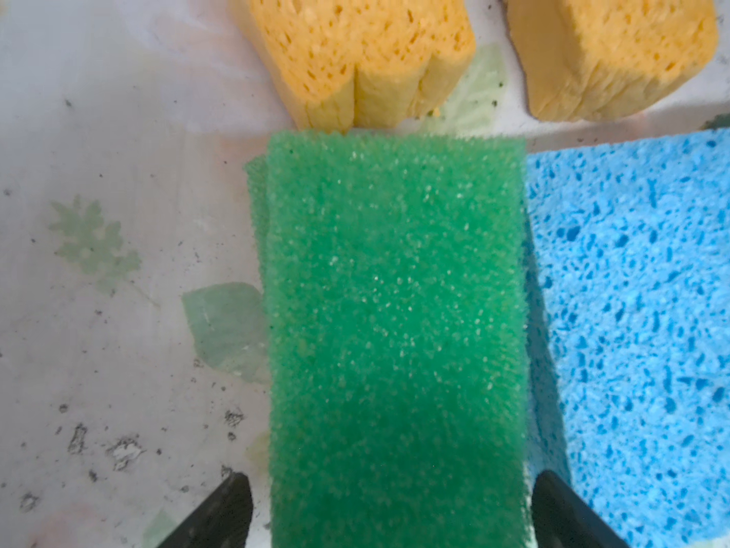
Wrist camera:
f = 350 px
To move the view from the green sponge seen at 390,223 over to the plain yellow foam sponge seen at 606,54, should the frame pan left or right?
Right.
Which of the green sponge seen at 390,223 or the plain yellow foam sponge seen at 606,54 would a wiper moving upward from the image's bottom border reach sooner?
The green sponge.
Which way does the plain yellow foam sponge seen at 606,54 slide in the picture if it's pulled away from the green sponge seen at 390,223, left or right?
Right.
